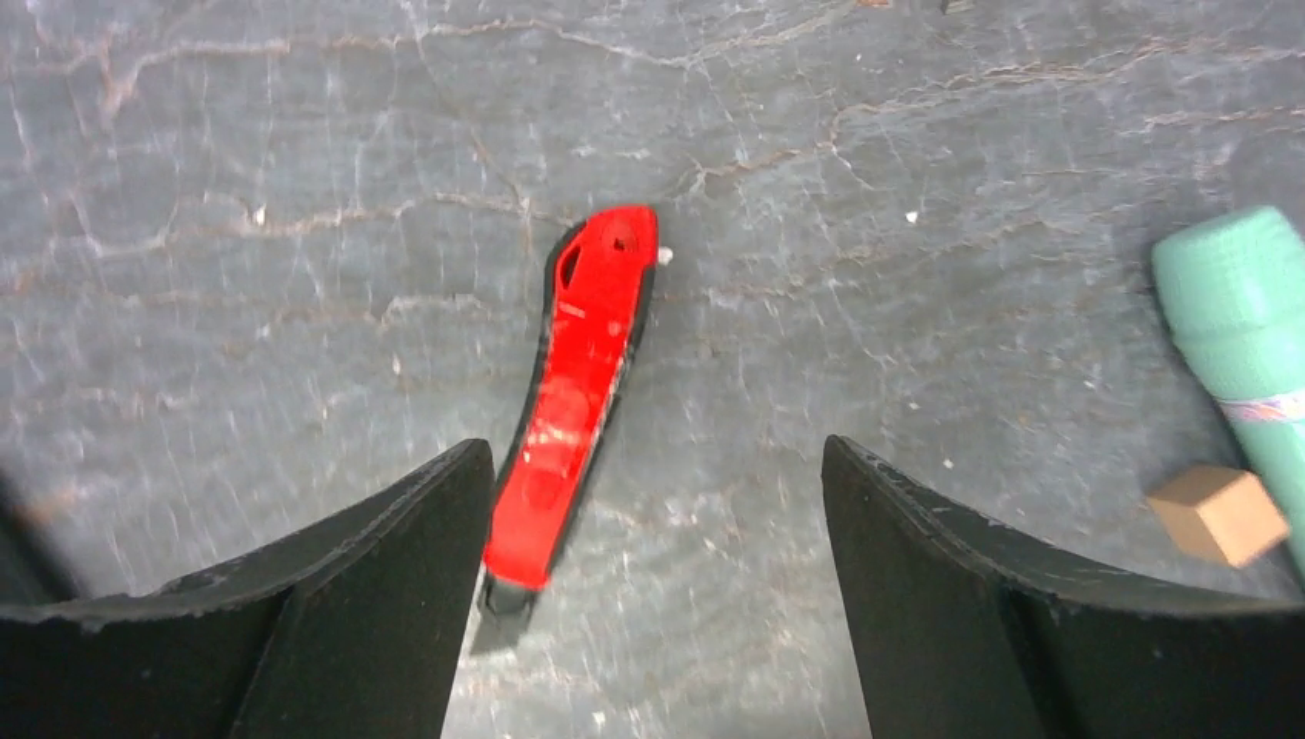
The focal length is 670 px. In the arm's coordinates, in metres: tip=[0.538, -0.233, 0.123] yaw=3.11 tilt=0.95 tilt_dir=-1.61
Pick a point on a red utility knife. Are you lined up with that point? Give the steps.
Red utility knife: pixel (577, 393)
Going straight down, the gripper lands at: (653, 439)
Error right in the image ≈ -0.026 m
Error up in the image ≈ 0.016 m
Image right, in the arm's axes = (cos(yaw), sin(yaw)) = (cos(3.11), sin(3.11)) = (-1.000, 0.032)
Image up, in the arm's axes = (-sin(yaw), cos(yaw)) = (-0.032, -1.000)
Move = error right × image right + error up × image up = -0.026 × (-1.000, 0.032) + 0.016 × (-0.032, -1.000) = (0.025, -0.017) m
New position = tip + move = (0.538, -0.233) + (0.025, -0.017) = (0.563, -0.250) m
Length of the move = √(0.025² + (-0.017)²) = 0.030 m
Lined up (within 0.02 m)? 0.030 ≥ 0.02, so no
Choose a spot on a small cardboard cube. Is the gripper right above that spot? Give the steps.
Small cardboard cube: pixel (1219, 513)
Going straight down, the gripper lands at: (653, 439)
Error right in the image ≈ 0.199 m
Error up in the image ≈ -0.027 m
Image right, in the arm's axes = (cos(yaw), sin(yaw)) = (cos(3.11), sin(3.11)) = (-1.000, 0.032)
Image up, in the arm's axes = (-sin(yaw), cos(yaw)) = (-0.032, -1.000)
Move = error right × image right + error up × image up = 0.199 × (-1.000, 0.032) + (-0.027) × (-0.032, -1.000) = (-0.198, 0.033) m
New position = tip + move = (0.538, -0.233) + (-0.198, 0.033) = (0.340, -0.200) m
Length of the move = √((-0.198)² + 0.033²) = 0.201 m
Lined up (within 0.02 m)? 0.201 ≥ 0.02, so no
